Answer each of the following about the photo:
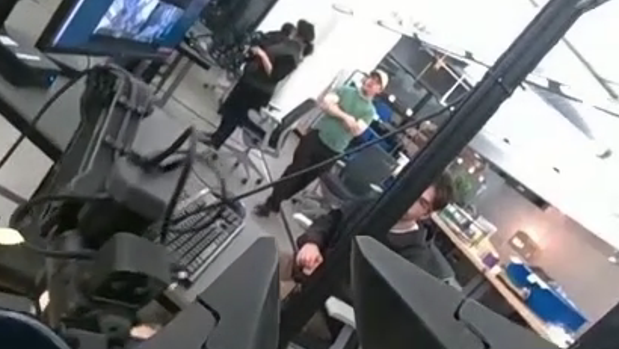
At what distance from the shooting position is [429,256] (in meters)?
1.875

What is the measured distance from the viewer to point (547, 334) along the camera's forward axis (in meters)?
3.385

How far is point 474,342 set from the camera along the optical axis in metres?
0.063

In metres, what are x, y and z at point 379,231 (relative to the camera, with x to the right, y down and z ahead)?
(0.094, 0.078, 0.676)

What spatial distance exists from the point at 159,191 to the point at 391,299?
13.48 inches

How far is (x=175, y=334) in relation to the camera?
63mm

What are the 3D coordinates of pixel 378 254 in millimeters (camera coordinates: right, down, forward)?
(13, 16, 96)

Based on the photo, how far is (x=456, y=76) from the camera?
4.993 metres

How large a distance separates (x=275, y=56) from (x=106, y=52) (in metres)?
3.469

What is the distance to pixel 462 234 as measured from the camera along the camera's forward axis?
4320 millimetres

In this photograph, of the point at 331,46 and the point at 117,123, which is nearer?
the point at 117,123

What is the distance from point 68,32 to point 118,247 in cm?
69.4

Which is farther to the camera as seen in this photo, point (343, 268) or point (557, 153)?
point (557, 153)

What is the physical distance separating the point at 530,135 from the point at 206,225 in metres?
4.445

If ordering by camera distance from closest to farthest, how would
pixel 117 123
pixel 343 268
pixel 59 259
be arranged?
pixel 59 259
pixel 117 123
pixel 343 268

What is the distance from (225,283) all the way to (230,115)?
4560 millimetres

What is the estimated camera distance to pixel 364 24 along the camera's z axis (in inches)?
196.19

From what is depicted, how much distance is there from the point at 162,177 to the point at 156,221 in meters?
0.039

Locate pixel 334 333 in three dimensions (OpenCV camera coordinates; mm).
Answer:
(94, 617, 1911)

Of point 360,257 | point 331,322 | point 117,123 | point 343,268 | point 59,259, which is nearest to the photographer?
point 360,257

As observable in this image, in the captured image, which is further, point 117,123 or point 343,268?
point 343,268

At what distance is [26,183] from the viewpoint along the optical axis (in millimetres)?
2486

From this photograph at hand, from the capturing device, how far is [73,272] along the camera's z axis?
0.367m
